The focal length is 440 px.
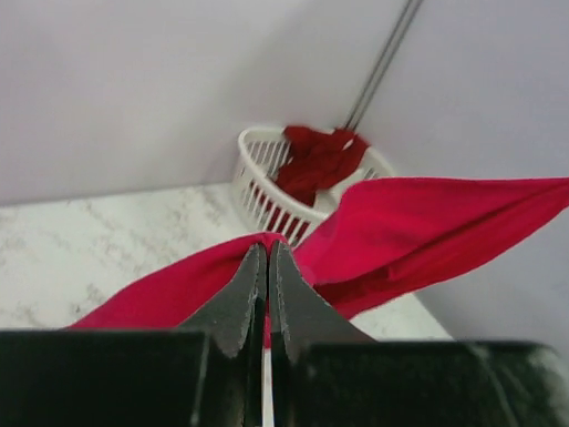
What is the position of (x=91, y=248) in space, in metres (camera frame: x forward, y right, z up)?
(0.809, -0.365, -0.067)

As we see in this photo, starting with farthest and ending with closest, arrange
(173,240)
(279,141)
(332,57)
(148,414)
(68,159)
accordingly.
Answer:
(279,141)
(332,57)
(173,240)
(68,159)
(148,414)

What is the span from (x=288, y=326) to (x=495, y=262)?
96.1cm

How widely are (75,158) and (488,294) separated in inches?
35.26

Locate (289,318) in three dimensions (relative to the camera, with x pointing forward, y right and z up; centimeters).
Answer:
(8.3, 0.1, -2.0)

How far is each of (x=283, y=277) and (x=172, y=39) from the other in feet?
2.46

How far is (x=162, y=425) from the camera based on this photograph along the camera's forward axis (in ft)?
0.10

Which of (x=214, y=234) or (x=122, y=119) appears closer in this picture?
(x=122, y=119)

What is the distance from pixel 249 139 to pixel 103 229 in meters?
0.39

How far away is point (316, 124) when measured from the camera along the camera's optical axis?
3.726ft

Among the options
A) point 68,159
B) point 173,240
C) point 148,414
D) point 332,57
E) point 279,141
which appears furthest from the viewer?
point 279,141

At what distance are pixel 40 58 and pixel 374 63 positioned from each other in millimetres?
758

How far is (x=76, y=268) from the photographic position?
766 mm

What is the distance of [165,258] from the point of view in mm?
854

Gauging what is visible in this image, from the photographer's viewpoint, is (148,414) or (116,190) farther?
(116,190)

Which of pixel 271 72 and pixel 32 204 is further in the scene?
pixel 271 72

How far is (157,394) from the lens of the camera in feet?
0.10

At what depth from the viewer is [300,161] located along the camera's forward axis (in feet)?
3.69

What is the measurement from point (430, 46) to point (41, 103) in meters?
0.81

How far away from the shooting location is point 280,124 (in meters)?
1.06

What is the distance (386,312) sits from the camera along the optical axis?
0.96 meters

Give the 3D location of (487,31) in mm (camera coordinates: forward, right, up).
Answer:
(870, 412, 368)

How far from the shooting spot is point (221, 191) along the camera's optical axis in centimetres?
107.3
